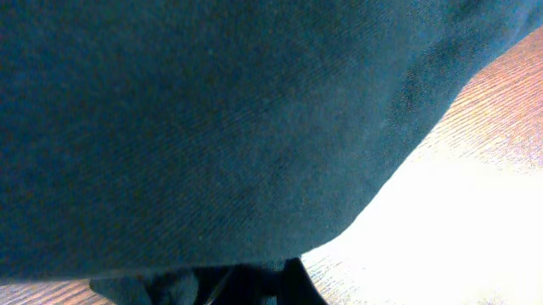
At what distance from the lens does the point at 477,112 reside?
17.2 cm

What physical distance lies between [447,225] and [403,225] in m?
0.040

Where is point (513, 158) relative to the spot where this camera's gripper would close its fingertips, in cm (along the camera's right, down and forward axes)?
(17.6, -3.0, 10.2)

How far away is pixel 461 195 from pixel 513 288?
111 millimetres

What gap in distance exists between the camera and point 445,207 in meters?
0.163

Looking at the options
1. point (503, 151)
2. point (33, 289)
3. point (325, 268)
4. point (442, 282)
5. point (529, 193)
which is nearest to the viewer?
point (33, 289)

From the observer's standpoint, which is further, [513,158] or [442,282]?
[513,158]

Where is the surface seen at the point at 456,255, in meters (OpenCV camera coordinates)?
(0.115, 0.064, 0.171)

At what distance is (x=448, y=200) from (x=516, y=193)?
0.086 meters

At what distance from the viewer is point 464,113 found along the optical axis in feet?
0.544

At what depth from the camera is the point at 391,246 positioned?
0.143m

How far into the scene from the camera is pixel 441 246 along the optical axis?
0.163 m

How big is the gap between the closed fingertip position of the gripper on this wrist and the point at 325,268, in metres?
0.042

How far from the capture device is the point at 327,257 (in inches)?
4.88

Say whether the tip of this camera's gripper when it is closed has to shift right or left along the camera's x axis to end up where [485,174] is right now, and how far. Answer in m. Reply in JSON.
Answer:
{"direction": "right", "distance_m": 0.143}

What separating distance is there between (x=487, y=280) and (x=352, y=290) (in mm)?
129

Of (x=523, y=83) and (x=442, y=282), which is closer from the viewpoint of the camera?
(x=442, y=282)

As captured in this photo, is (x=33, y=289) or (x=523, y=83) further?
(x=523, y=83)

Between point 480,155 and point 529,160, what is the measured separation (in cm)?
6.9

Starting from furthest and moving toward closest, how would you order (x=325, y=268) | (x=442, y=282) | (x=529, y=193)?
(x=529, y=193), (x=442, y=282), (x=325, y=268)

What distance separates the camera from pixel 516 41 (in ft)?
0.600

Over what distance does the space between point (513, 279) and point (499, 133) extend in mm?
116

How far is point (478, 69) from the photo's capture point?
0.168m

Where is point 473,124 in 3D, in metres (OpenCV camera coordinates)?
(0.127, -0.018, 0.171)

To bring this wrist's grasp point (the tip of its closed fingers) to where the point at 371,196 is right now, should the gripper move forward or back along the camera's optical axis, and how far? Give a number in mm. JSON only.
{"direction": "forward", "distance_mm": 39}

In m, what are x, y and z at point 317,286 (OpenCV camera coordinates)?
(0.020, 0.060, 0.123)

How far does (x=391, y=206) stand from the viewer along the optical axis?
14.1 cm
